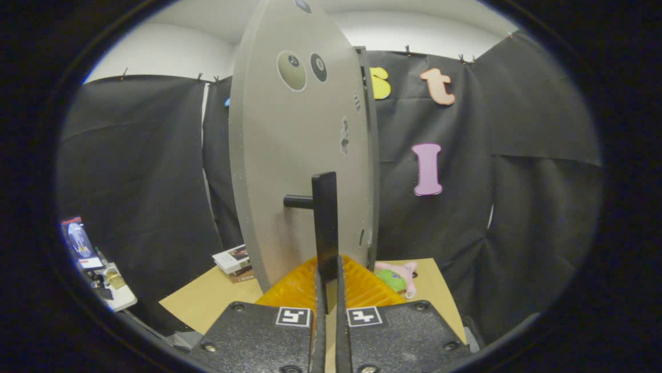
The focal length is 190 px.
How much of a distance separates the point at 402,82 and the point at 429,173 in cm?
57.8

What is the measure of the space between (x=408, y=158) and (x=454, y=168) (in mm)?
272

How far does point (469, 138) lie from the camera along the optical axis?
2.452 ft

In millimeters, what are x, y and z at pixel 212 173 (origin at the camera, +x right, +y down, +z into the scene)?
(-770, -93, 1024)

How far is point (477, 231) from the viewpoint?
0.810m

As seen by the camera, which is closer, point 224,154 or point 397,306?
point 397,306

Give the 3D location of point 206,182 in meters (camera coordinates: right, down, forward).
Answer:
(-0.831, -0.029, 1.030)

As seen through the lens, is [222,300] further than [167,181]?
No

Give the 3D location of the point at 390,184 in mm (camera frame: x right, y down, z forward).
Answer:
(298, -13, 896)

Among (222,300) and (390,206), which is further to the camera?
(390,206)

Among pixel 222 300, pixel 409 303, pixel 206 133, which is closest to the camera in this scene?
pixel 409 303

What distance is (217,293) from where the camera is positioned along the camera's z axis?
1.809 feet

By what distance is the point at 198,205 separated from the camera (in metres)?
0.958

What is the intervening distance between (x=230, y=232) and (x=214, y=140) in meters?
0.710

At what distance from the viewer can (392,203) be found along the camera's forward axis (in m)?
0.912

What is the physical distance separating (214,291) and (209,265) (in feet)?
1.666

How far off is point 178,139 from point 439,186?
5.147 ft

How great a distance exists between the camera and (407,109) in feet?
2.661

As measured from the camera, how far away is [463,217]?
0.833 m

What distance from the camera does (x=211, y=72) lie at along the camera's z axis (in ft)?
3.188

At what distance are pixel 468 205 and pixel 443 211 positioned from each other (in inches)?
6.46

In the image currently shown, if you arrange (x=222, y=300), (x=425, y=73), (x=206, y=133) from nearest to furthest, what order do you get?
(x=222, y=300) < (x=425, y=73) < (x=206, y=133)

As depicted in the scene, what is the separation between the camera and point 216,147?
102.1 cm
